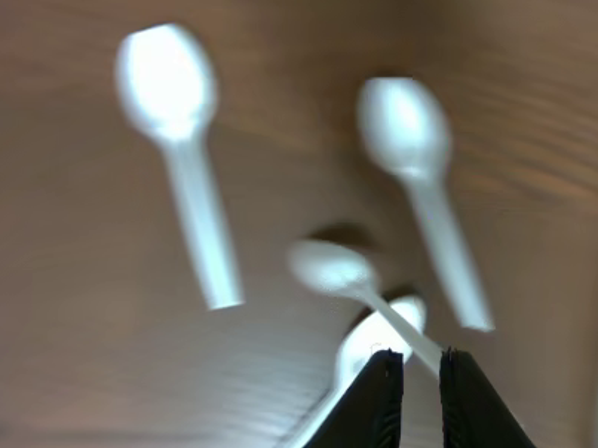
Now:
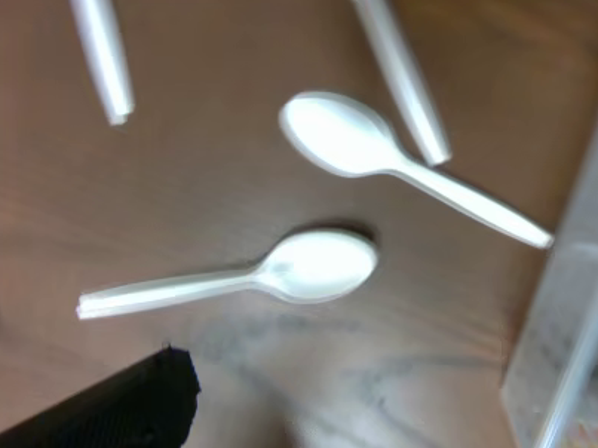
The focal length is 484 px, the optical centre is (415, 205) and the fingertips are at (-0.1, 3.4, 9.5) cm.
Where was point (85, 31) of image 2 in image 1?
[191, 236]
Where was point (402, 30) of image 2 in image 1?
[456, 217]
